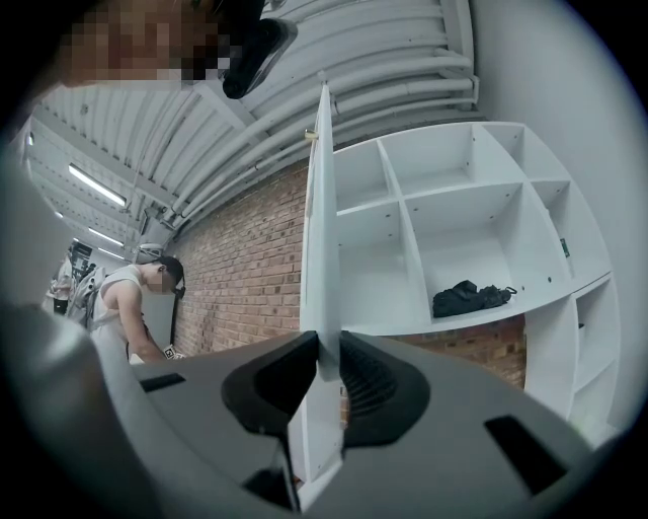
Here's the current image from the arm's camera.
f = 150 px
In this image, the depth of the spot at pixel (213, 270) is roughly 121.6cm.
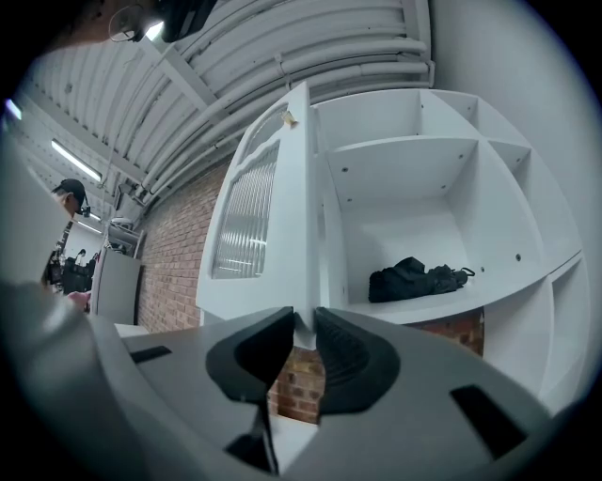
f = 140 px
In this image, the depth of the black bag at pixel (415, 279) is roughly 27.1cm.
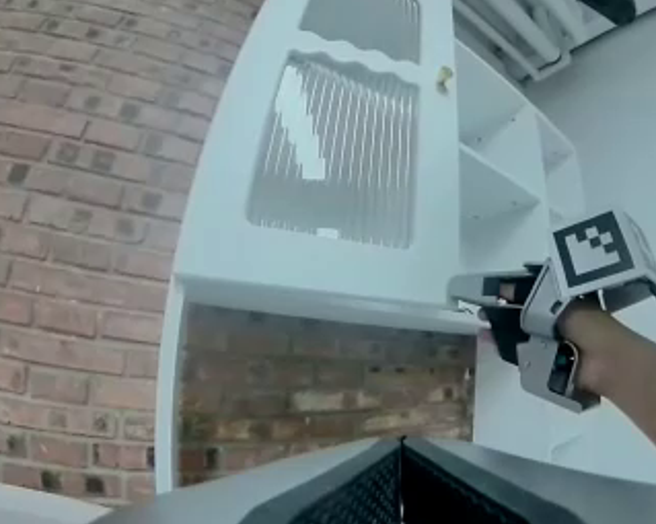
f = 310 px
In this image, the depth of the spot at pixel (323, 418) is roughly 64.2cm.
